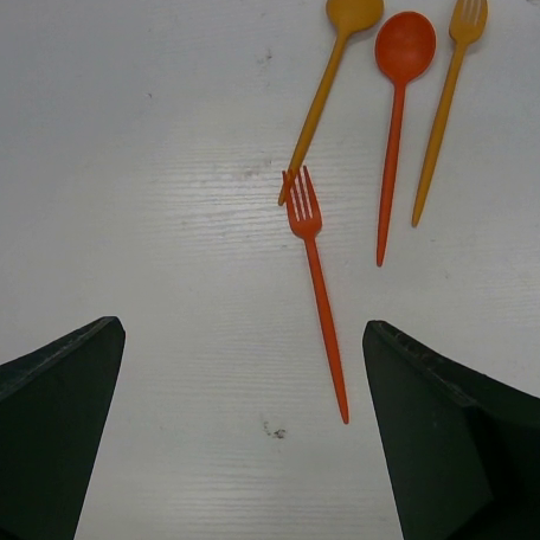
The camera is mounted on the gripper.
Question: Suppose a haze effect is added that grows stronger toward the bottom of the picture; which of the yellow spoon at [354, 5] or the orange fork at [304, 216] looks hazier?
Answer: the orange fork

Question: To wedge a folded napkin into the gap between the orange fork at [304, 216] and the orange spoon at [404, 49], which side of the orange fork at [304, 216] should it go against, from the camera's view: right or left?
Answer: right

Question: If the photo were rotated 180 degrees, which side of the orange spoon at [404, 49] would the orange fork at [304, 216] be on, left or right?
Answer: right

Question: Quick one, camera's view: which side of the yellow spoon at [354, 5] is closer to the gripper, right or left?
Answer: left

